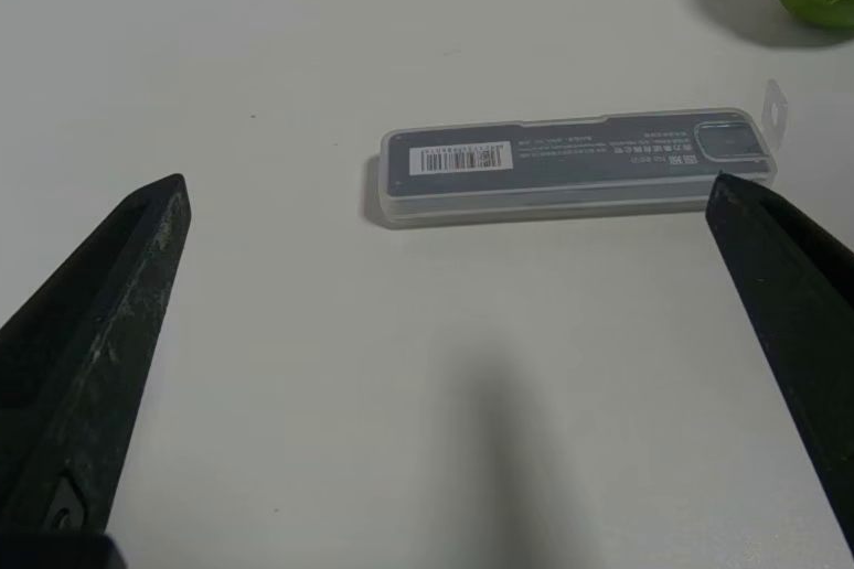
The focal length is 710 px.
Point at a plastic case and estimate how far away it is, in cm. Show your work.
Position in the image: (618, 164)
Edge pixels: (379, 180), (770, 154)
Apparent size = sqrt((770 - 379)**2 + (180 - 154)**2) = 392 px
Physical size ~ 12.3 cm
Distance = focal length * physical size / apparent size = 710 * 12.3 / 392 = 22.3 cm
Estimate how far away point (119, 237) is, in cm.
10.2
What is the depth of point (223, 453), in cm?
19.1
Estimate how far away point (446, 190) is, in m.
0.23
